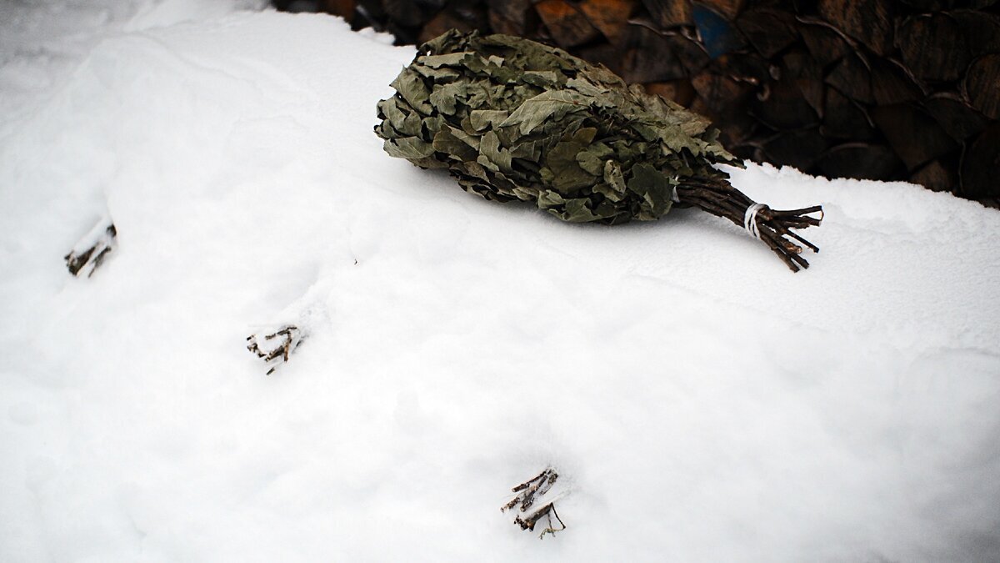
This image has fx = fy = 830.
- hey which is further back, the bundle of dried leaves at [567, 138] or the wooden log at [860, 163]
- the wooden log
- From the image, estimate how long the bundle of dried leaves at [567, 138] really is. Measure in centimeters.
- ~52.1 cm
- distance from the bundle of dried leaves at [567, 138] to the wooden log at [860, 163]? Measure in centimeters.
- ~43.0 cm
